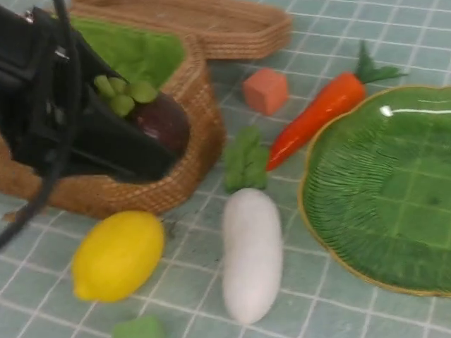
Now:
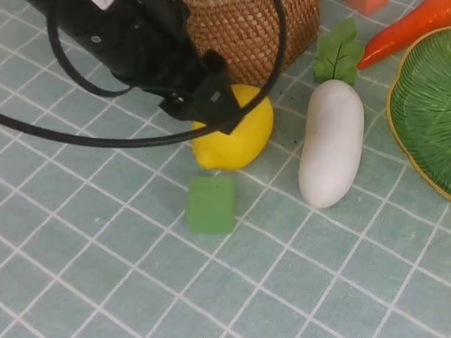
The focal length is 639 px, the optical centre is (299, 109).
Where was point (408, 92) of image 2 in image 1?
[319, 184]
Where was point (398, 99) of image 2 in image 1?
[310, 193]
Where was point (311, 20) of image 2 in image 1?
[214, 133]
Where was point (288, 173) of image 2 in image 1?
[214, 294]
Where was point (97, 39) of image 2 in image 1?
moved
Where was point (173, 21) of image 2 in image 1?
moved
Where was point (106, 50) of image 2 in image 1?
moved
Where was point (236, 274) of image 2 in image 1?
out of view
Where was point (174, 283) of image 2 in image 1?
out of view
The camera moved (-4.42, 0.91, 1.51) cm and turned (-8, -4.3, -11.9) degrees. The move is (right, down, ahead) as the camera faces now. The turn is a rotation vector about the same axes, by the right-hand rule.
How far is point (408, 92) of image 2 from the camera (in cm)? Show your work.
Same point in image 1: (319, 184)
Lens distortion: small
Without the rotation = (319, 184) rotated by (8, 4.3, 11.9) degrees = (360, 103)
Shift in x = 360 − 408 = -48 px
Pixels from centre = 360 − 299 = 61 px
Depth = (focal length × move right − pixels from centre × move ahead) / shift = (639 × (-4.42) − 61 × 1.51) / (-48) = (-2824.38 − 92.11) / (-48) = -2916.49 / (-48) = 60.8 cm
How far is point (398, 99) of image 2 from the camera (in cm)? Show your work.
Same point in image 1: (310, 193)
Lens distortion: small
Without the rotation = (310, 193) rotated by (8, 4.3, 11.9) degrees = (349, 109)
Shift in x = 349 − 398 = -49 px
Pixels from centre = 349 − 299 = 50 px
Depth = (focal length × move right − pixels from centre × move ahead) / shift = (639 × (-4.42) − 50 × 1.51) / (-49) = (-2824.38 − 75.5) / (-49) = -2899.88 / (-49) = 59.2 cm
